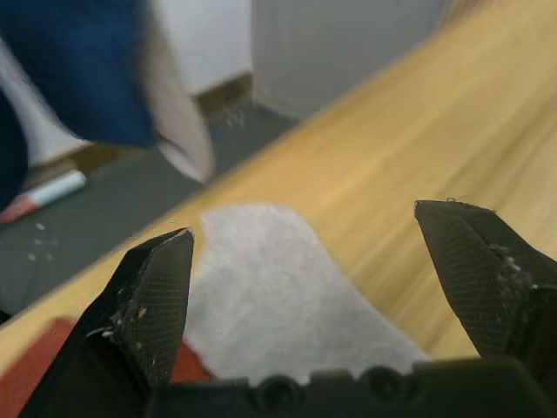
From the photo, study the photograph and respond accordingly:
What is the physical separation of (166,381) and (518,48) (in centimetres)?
52.6

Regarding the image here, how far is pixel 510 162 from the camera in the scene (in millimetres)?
302

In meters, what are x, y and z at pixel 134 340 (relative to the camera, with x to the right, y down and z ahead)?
(-0.027, 0.025, 0.064)

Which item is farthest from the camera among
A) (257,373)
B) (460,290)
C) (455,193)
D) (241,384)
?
(455,193)

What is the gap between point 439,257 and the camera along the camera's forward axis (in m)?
0.095

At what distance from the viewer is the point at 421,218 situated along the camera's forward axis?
4.23 inches

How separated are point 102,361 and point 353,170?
0.246 meters

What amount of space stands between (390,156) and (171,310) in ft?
0.833

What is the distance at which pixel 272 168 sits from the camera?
0.894 feet

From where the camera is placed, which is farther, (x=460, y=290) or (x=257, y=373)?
(x=257, y=373)

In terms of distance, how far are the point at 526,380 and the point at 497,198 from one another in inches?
10.46

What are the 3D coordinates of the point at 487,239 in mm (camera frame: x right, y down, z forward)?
(44, 6, 72)

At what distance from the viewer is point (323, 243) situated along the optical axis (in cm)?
23.4

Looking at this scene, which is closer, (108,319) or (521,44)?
(108,319)

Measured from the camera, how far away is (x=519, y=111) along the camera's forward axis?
0.347 metres

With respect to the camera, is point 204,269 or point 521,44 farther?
point 521,44

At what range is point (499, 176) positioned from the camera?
29.1 cm

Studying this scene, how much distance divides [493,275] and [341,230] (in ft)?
0.570

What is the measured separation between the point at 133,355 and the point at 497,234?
0.254ft

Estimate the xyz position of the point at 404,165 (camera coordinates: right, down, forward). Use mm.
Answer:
(105, -37, 291)

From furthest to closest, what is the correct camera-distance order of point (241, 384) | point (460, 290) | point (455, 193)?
point (455, 193) > point (460, 290) > point (241, 384)

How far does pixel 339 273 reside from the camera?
8.53 inches

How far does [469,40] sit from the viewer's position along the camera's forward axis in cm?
42.9
